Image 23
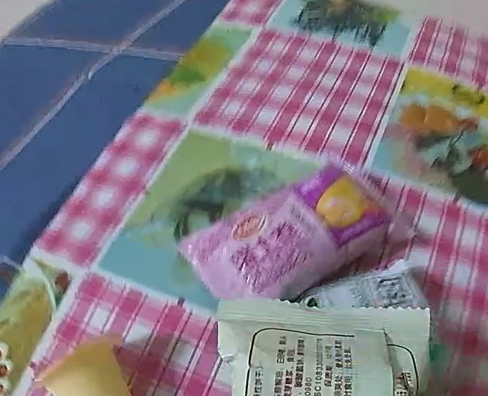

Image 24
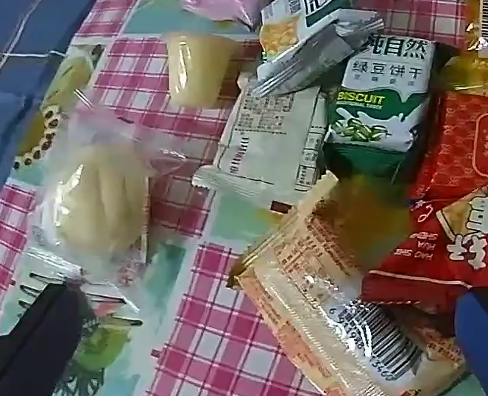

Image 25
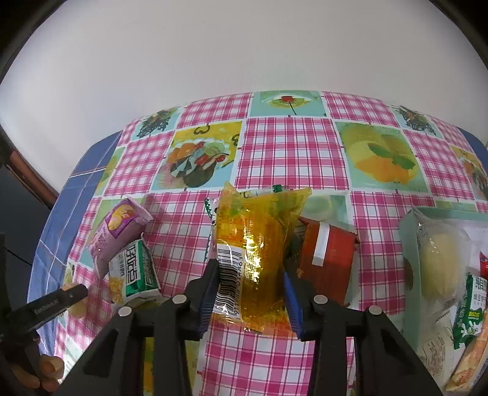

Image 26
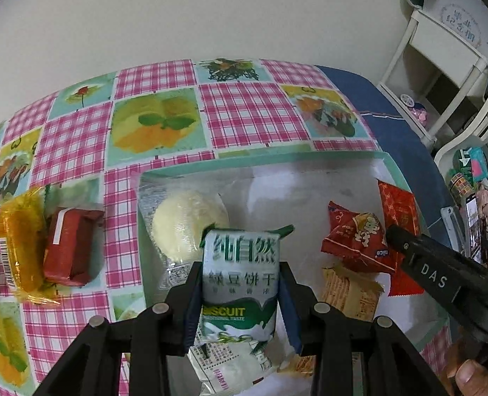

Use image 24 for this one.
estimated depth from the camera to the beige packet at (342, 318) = 150 mm
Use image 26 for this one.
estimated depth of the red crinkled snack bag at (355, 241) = 150 mm
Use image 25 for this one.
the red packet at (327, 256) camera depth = 122 mm
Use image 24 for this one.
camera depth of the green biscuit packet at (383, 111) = 189 mm
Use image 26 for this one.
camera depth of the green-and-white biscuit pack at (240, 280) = 99 mm
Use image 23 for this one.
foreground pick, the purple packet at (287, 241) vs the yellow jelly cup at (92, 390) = the yellow jelly cup
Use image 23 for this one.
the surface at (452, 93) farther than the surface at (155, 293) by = 79 mm
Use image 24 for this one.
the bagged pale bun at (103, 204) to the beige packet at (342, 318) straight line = 125 mm
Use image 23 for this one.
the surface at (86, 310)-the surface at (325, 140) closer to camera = the surface at (86, 310)
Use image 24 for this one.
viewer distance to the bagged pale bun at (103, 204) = 211 mm
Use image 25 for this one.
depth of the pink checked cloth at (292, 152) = 205 mm
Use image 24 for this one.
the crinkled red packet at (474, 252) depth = 139 mm
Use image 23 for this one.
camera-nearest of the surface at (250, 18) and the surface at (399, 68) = the surface at (399, 68)
